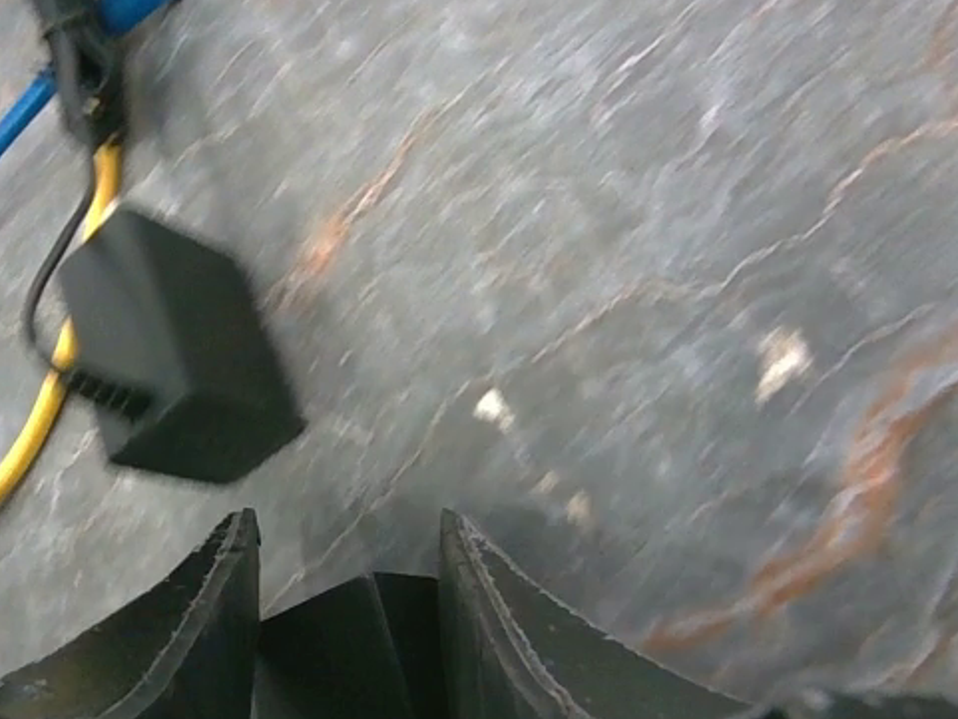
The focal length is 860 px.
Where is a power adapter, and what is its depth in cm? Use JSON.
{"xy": [182, 371], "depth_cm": 15.5}
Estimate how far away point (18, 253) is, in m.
0.25
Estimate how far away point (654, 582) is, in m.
0.13
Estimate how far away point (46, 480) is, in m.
0.23
